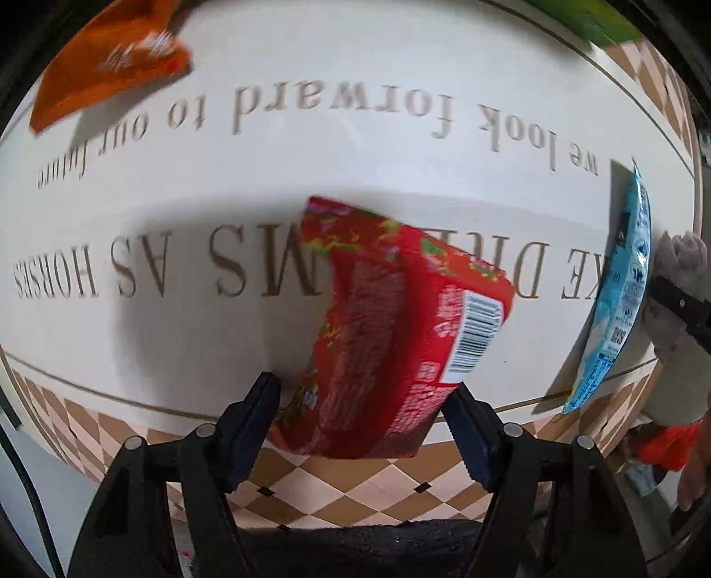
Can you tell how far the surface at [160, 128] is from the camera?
7 centimeters
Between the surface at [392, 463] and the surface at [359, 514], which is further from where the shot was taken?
the surface at [359, 514]
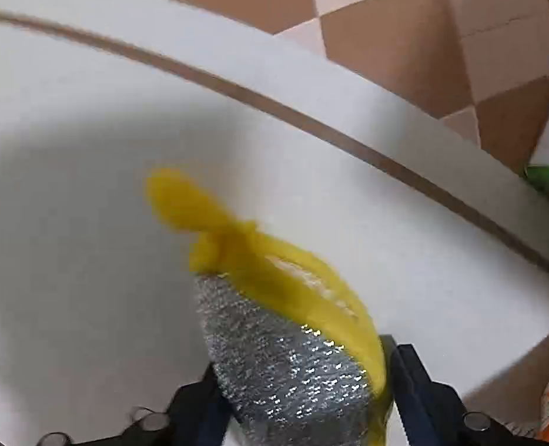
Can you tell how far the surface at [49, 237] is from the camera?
11 centimeters
